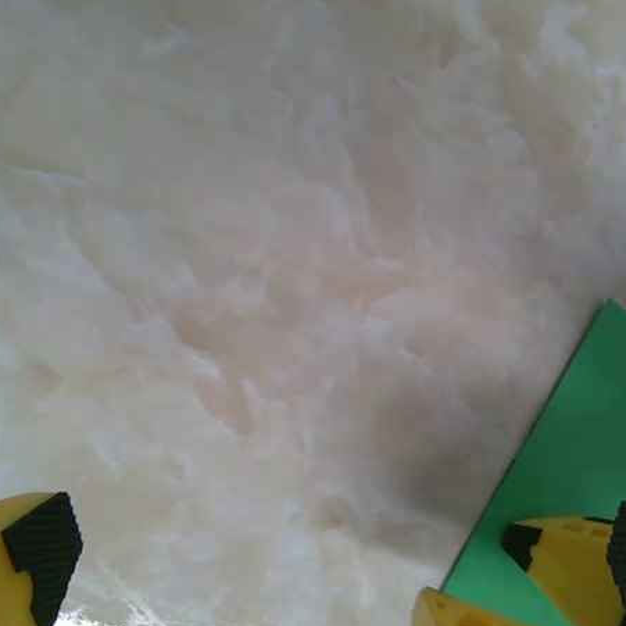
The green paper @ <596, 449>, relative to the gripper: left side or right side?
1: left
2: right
2
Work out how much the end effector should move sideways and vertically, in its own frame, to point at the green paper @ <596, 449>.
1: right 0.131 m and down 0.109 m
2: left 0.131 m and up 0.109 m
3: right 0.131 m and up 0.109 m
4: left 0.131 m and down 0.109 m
1
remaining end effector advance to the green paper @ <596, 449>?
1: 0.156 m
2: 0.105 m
1
